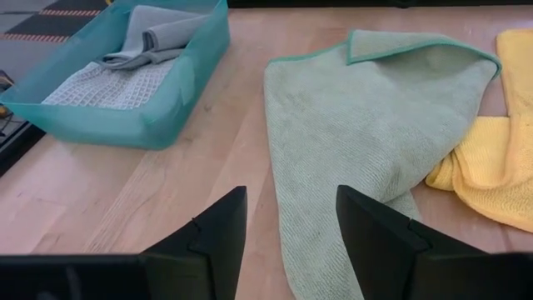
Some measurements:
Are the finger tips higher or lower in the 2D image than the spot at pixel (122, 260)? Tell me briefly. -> In the 2D image, the finger tips appear higher than the spot at pixel (122, 260).
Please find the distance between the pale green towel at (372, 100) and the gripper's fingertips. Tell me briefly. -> Roughly 19.0 cm.
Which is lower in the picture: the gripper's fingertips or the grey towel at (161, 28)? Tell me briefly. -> In the picture, the gripper's fingertips appear lower than the grey towel at (161, 28).
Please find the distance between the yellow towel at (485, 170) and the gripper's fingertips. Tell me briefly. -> Roughly 19.0 cm.
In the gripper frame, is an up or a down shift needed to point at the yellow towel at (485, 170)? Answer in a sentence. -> Move the gripper down.
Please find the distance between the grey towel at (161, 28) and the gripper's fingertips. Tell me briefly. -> Roughly 33.4 cm.
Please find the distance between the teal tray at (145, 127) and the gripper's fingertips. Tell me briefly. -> Roughly 21.0 cm.
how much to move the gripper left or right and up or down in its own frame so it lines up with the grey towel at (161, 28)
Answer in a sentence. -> You'd move 15.0 cm to the left and 8.8 cm up.
